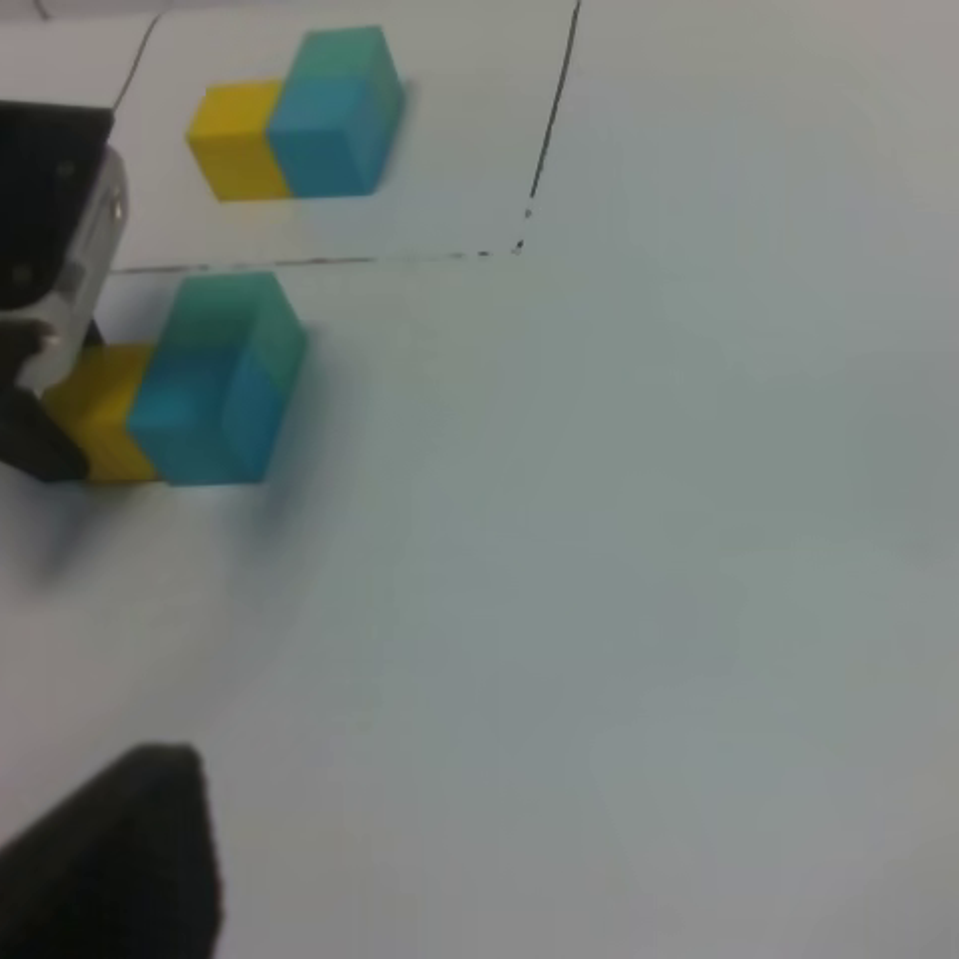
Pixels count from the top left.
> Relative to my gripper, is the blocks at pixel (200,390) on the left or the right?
Left
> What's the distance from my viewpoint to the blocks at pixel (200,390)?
About 18.5 inches
